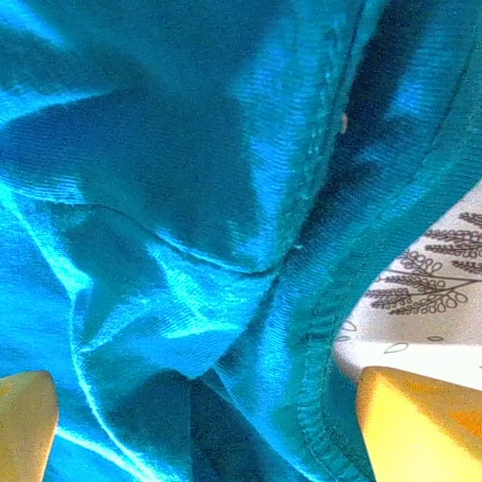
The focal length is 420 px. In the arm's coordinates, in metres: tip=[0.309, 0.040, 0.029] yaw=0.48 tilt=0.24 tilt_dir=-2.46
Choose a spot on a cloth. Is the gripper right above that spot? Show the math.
Cloth: at (120, 200)
Going straight down, the gripper lands at: (212, 371)
Gap right in the picture ≈ -0.018 m
Gap up in the picture ≈ 0.043 m
Picture right, in the arm's axes = (cos(yaw), sin(yaw)) = (cos(0.48), sin(0.48)) = (0.887, 0.462)
Picture up, in the arm's axes = (-sin(yaw), cos(yaw)) = (-0.462, 0.887)
Move = gap right × picture right + gap up × picture up = -0.018 × (0.887, 0.462) + 0.043 × (-0.462, 0.887) = (-0.036, 0.030) m
New position = tip + move = (0.309, 0.040) + (-0.036, 0.030) = (0.273, 0.070) m
Distance to move = √((-0.036)² + 0.030²) = 0.047 m
Lined up (within 0.02 m)? 0.047 ≥ 0.02, so no
